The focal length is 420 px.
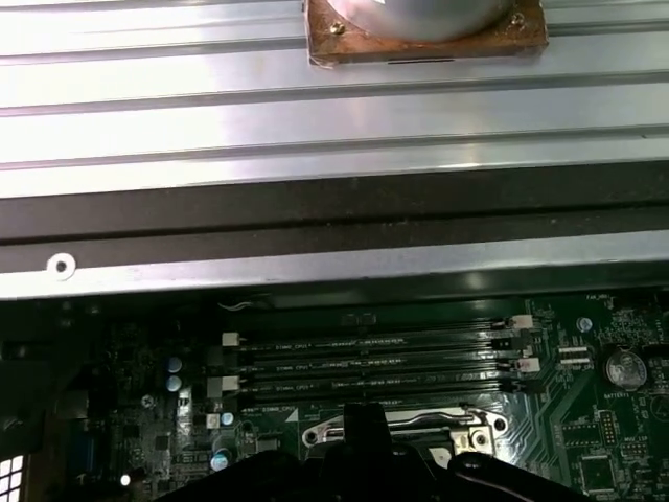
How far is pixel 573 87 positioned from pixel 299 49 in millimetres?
185

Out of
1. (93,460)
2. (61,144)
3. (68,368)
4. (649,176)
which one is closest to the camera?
(649,176)

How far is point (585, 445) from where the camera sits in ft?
0.671

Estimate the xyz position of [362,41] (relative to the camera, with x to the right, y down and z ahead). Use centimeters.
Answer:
(1.9, -14.1, 26.9)

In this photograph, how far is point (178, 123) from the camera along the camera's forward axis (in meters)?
0.269

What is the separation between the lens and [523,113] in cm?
27.1

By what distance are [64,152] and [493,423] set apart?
0.302 m

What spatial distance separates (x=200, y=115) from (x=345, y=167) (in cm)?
10.2

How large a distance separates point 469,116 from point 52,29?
29.3 centimetres

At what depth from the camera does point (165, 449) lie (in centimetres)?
20.4

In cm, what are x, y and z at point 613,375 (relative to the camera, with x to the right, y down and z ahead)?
(14.1, 6.0, 20.6)

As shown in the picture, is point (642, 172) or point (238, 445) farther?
point (238, 445)

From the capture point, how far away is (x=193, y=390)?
21.0 cm

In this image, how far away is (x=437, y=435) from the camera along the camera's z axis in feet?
0.659

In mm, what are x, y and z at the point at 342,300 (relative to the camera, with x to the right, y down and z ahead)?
(5, 23, 214)

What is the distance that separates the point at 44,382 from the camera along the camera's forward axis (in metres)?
0.150

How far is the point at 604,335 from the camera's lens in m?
0.216

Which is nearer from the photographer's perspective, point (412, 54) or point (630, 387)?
point (630, 387)

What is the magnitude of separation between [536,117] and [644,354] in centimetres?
15.6

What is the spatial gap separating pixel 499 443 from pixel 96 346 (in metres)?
0.211

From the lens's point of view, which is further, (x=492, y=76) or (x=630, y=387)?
(x=492, y=76)

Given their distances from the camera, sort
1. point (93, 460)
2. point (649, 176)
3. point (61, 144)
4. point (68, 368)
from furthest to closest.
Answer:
point (61, 144) → point (93, 460) → point (68, 368) → point (649, 176)

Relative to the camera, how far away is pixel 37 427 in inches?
6.92
